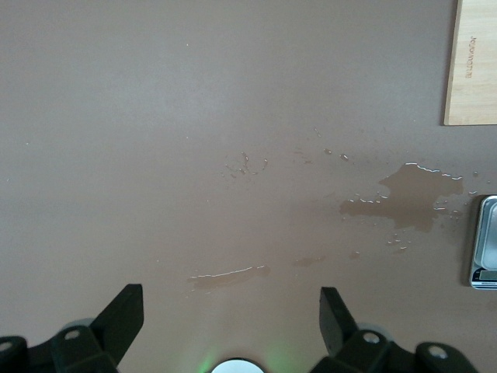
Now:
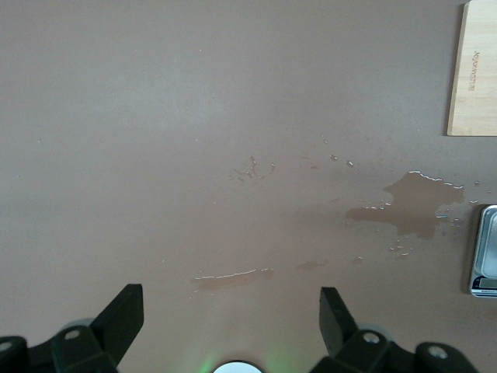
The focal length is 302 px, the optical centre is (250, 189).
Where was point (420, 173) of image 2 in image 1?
[417, 165]
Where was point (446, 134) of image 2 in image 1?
[442, 124]
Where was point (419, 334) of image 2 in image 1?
[419, 328]
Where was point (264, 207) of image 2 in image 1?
[258, 203]
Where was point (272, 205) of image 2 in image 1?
[267, 202]
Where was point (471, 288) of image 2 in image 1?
[471, 281]
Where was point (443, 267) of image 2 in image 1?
[442, 260]
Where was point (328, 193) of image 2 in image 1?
[323, 188]
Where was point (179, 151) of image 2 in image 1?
[170, 149]
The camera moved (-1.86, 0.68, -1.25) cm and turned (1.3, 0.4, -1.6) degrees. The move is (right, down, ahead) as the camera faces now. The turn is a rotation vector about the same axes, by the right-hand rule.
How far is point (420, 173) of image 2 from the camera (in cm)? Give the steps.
Match in image 1: (417, 165)
Lens distortion: small
Without the rotation = (417, 165) rotated by (-1.3, -0.4, 1.6) degrees = (415, 177)
Shift in x = 415 - 420 = -5 px, too small to triangulate
Depth ≈ 61.5 cm
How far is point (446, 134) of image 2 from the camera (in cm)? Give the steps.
Match in image 1: (442, 124)
Lens distortion: small
Without the rotation = (442, 124) rotated by (-1.3, -0.4, 1.6) degrees = (440, 137)
Shift in x = 440 - 446 = -6 px, too small to triangulate
Depth ≈ 59.6 cm
